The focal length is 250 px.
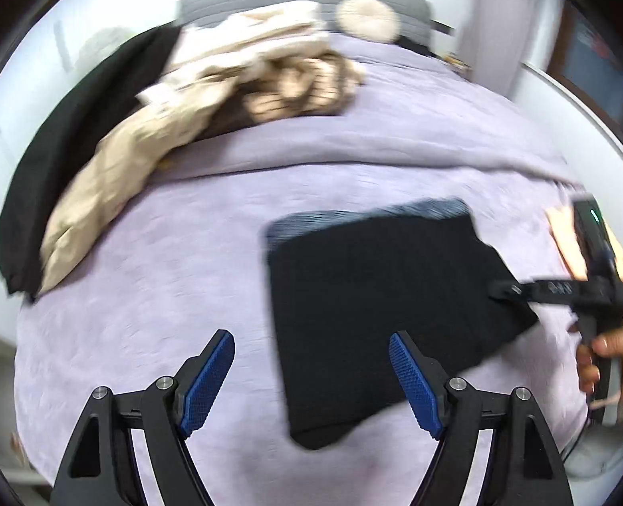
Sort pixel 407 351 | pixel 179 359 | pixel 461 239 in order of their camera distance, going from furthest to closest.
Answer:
pixel 461 239 → pixel 179 359 → pixel 407 351

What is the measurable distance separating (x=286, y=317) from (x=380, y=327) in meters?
0.102

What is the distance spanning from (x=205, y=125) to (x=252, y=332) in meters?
0.393

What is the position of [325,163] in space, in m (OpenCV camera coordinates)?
(0.023, -0.150, 0.395)

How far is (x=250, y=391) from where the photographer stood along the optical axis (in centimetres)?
21.3

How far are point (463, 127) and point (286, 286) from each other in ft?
1.907

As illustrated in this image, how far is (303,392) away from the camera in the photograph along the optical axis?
0.213 m

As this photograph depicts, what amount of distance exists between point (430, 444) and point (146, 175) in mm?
550

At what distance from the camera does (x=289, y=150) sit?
38.5cm

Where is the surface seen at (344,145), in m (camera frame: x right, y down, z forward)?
(0.056, -0.186, 0.392)

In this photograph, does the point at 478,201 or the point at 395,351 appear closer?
the point at 395,351

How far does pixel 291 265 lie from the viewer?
287 millimetres

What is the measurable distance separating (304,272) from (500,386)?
0.989ft

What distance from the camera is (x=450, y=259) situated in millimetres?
291

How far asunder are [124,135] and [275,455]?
1.536ft

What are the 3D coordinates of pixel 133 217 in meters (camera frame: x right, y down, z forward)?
(-0.293, -0.063, 0.325)

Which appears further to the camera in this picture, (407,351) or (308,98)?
(308,98)

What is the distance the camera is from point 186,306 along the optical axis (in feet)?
0.844

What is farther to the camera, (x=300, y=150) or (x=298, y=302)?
(x=300, y=150)

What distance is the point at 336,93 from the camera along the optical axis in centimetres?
45.3

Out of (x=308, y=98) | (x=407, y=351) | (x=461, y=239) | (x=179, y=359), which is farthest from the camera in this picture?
(x=308, y=98)

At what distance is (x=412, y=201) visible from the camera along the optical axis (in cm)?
35.5

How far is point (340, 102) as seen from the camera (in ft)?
1.554
